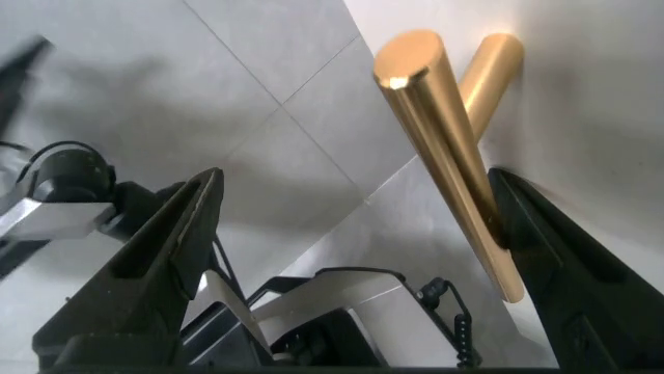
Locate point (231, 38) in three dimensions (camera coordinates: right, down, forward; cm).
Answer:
(-16.3, -24.5, 56.7)

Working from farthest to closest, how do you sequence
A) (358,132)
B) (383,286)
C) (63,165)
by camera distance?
(358,132)
(383,286)
(63,165)

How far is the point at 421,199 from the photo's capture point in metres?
0.869

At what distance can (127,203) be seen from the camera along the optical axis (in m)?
0.477

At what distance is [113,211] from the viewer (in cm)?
46.1

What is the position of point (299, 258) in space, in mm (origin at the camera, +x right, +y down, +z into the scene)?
(-90, 215, 1008)

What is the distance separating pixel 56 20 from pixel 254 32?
273mm

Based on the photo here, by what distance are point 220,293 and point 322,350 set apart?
9.95 inches

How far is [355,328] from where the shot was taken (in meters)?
0.575

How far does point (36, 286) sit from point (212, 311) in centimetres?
51.1

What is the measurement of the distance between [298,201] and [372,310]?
36.5 cm

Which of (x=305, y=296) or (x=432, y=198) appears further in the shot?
(x=432, y=198)

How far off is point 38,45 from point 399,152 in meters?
0.723

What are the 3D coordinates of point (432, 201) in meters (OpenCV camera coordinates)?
(0.257, 0.039, 0.853)

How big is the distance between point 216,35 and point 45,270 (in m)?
0.560

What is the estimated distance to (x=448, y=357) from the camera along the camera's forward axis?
19.79 inches

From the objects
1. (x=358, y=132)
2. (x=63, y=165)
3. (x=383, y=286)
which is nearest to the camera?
(x=63, y=165)

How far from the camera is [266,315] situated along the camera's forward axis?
2.128 feet

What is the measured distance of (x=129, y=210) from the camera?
47.7 cm

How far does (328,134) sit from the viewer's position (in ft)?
2.508

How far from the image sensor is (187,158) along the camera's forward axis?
0.671m

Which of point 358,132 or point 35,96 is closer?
point 35,96

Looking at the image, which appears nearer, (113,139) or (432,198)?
(113,139)
